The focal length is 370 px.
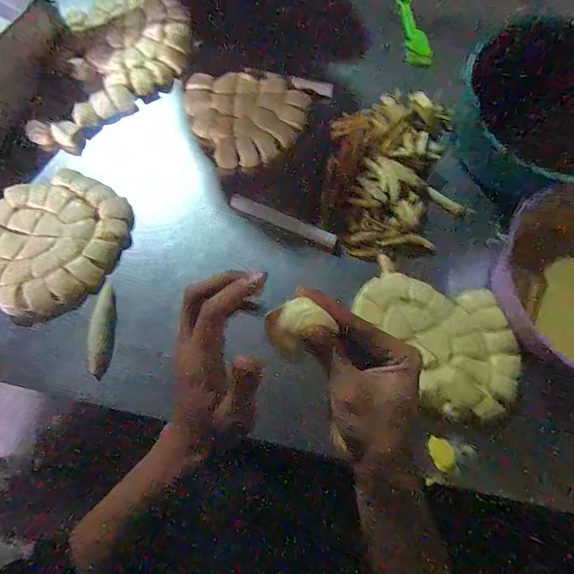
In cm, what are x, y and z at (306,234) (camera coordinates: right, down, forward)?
(3.3, -8.9, 62.4)

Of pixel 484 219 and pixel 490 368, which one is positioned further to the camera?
pixel 484 219

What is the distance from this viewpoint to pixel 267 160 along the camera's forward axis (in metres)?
0.653

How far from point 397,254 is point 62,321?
0.538 meters

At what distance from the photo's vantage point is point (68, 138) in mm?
648

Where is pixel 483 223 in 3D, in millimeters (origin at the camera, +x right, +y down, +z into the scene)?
(333, -108, 631)

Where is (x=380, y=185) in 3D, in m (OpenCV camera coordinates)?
(0.157, -0.172, 0.624)

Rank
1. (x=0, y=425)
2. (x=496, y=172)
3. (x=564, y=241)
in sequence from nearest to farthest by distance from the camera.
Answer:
1. (x=0, y=425)
2. (x=564, y=241)
3. (x=496, y=172)

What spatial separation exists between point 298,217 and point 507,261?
35.0cm

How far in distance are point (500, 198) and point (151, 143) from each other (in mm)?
641

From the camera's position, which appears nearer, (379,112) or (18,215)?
(18,215)

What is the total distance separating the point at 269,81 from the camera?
683mm

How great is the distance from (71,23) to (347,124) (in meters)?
0.560

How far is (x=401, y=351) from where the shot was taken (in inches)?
10.86

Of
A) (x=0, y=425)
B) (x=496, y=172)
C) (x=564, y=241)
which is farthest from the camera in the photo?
(x=496, y=172)

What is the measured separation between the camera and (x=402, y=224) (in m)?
0.609

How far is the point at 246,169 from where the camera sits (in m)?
0.645

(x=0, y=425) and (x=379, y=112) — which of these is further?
(x=379, y=112)

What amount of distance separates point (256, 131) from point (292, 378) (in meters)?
0.521

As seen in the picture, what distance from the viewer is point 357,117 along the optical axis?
664 mm

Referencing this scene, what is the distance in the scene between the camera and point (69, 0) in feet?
2.187

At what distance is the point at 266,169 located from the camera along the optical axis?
650 mm

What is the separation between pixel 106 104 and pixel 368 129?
1.563 ft
